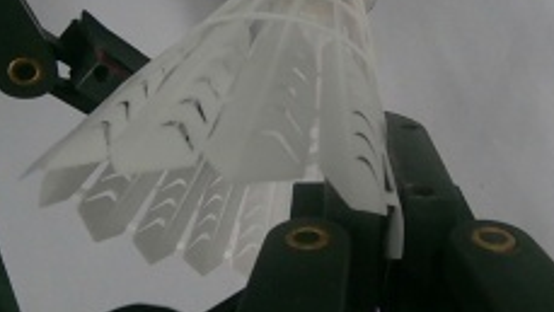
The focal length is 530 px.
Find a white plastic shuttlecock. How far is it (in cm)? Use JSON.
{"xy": [245, 112], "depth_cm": 7.2}
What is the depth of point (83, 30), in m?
0.10
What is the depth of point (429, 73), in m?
0.17
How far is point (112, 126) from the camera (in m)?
0.07
